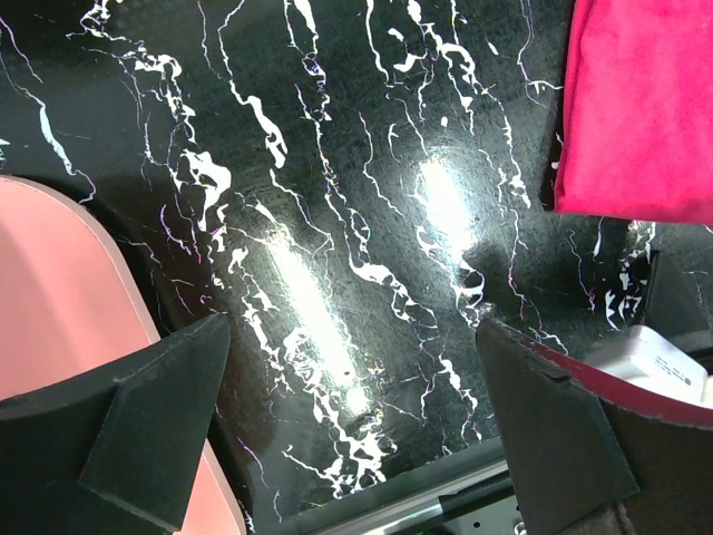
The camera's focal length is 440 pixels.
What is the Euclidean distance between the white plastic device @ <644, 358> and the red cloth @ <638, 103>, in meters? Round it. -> The straight-line distance between the white plastic device @ <644, 358> and the red cloth @ <638, 103> is 0.19 m.
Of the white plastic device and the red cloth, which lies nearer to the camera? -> Of the white plastic device and the red cloth, the one in front from the camera's view is the white plastic device.
